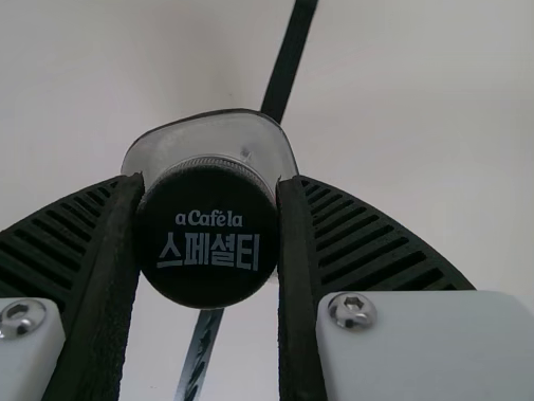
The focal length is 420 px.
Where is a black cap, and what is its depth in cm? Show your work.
Location: (205, 241)
Edge pixels: (207, 158), (207, 308)
Span in pixels = 308 - 158 = 150 px
Real span: about 3.8 cm
Depth = focal length * real span / span in pixels = 420 * 3.8 / 150 = 10.6 cm
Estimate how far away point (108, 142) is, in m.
0.323
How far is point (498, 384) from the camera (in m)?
0.052
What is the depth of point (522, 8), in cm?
36.5
